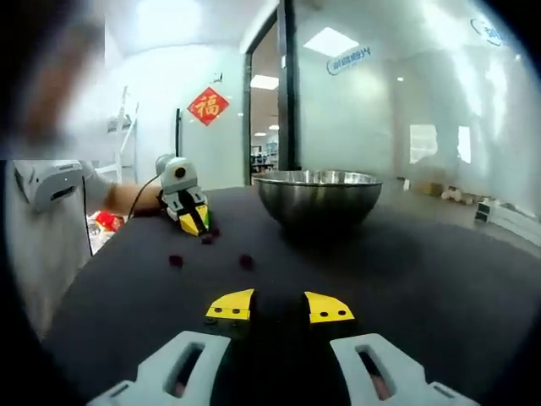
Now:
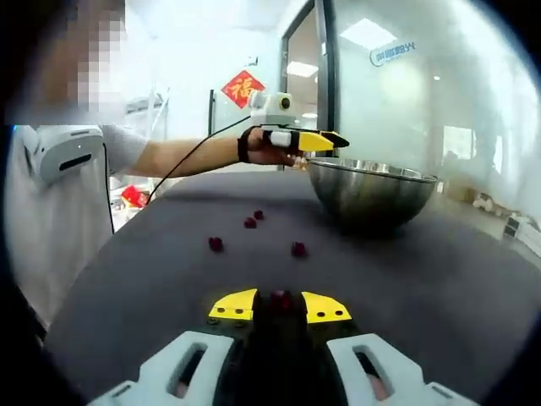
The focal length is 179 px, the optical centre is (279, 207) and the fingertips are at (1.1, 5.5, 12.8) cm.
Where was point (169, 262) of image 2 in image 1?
[138, 279]
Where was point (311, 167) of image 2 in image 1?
[257, 183]
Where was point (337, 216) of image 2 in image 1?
[289, 226]
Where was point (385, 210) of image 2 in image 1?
[334, 215]
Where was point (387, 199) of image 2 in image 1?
[333, 205]
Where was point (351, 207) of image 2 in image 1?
[298, 217]
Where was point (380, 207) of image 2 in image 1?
[328, 213]
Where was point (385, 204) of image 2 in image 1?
[333, 210]
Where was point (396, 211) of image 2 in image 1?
[345, 215]
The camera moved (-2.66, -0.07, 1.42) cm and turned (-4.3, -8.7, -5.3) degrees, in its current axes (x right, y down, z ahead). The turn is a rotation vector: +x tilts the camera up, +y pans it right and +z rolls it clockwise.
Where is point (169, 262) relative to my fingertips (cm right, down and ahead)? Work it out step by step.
Same point in image 1: (138, 279)
Lens distortion: too large to triangulate
Depth by eye ≈ 14.4 cm
Right of the camera ≈ -10.7 cm
Down from the camera ≈ 5.3 cm
From the fingertips = (right, down, depth) - fingertips = (-10.7, 5.3, 14.4) - (1.1, 5.5, 12.8) = (-11.8, -0.2, 1.6) cm
Would closing now pinch that exact spot? no
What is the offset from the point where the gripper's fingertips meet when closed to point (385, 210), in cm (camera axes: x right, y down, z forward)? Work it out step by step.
Same point in image 1: (334, 215)
Lens distortion: too large to triangulate
Depth by eye ≈ 16.9 cm
Right of the camera ≈ 11.5 cm
Down from the camera ≈ 0.3 cm
From the fingertips = (right, down, depth) - fingertips = (11.5, 0.3, 16.9) - (1.1, 5.5, 12.8) = (10.4, -5.2, 4.1) cm
Would closing now pinch that exact spot? no
